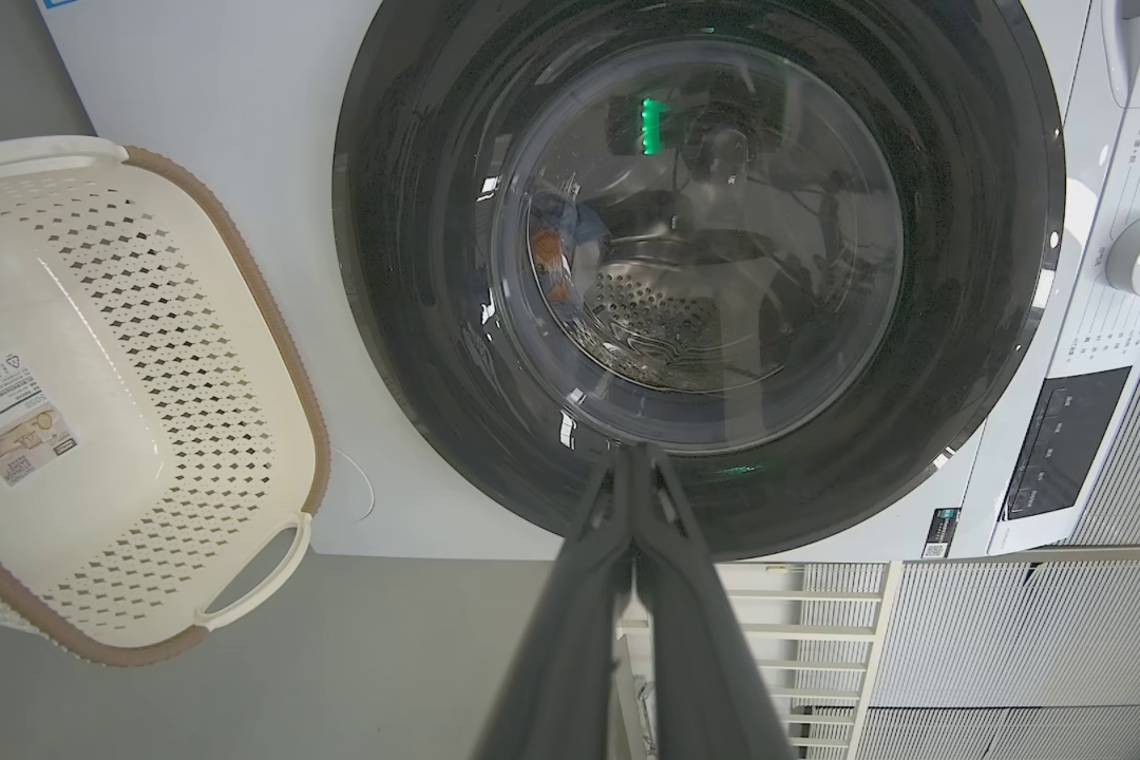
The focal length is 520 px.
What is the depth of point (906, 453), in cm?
36.5
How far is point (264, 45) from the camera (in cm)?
32.1
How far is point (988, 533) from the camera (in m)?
0.45
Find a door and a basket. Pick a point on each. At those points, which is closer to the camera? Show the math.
Door: at (415, 316), depth ≈ 36.0 cm
Basket: at (131, 422), depth ≈ 40.2 cm
Comparison: 36.0 < 40.2
Answer: door
